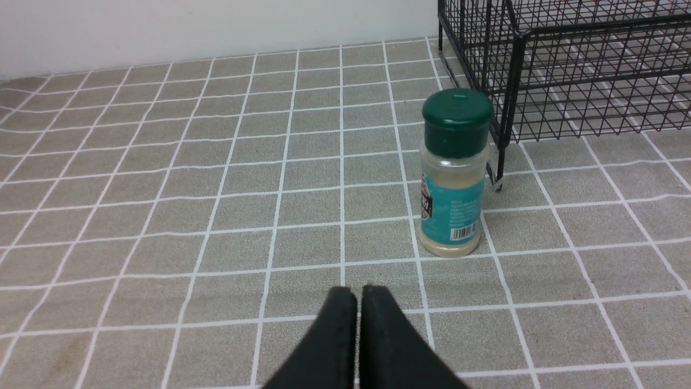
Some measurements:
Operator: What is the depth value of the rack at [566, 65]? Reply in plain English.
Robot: Roughly 18.4 inches from the viewpoint.
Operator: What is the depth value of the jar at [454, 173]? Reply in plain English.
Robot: Roughly 10.6 inches from the viewpoint.
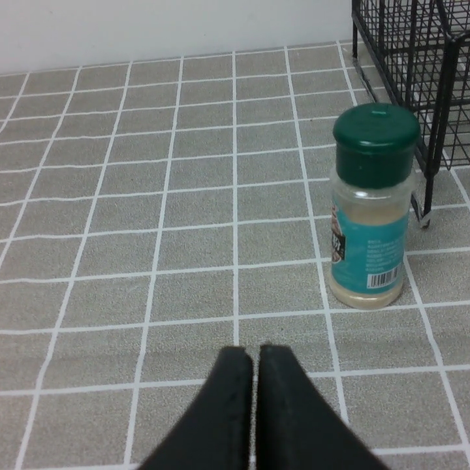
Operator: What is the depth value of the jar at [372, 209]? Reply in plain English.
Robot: Roughly 10.6 inches from the viewpoint.
